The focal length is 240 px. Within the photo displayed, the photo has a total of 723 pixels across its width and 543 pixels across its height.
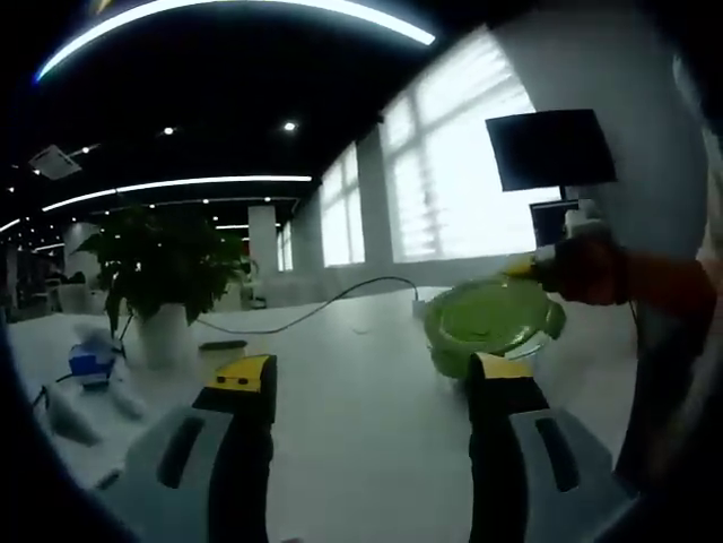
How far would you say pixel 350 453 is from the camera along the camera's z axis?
0.538 feet

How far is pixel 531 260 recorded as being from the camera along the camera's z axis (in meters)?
0.280

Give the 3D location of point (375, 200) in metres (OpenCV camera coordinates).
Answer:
(0.072, -0.685, 2.767)

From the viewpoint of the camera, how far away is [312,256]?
16.747 feet

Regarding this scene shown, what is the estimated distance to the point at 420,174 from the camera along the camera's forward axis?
81.85 inches

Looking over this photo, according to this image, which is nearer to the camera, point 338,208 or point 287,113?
point 287,113

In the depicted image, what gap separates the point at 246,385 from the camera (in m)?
0.076

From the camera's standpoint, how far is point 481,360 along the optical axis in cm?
9.9

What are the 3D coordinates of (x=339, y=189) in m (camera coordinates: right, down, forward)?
(-0.485, -1.120, 3.736)

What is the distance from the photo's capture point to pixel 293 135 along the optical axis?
9.884ft

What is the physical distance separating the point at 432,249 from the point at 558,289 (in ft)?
5.851

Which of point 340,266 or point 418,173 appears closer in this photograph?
point 418,173

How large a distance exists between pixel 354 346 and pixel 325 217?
402.2 cm

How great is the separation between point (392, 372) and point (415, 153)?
2.179m

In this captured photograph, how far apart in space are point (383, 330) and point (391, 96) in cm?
273.5

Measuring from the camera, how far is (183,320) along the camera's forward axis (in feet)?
1.041
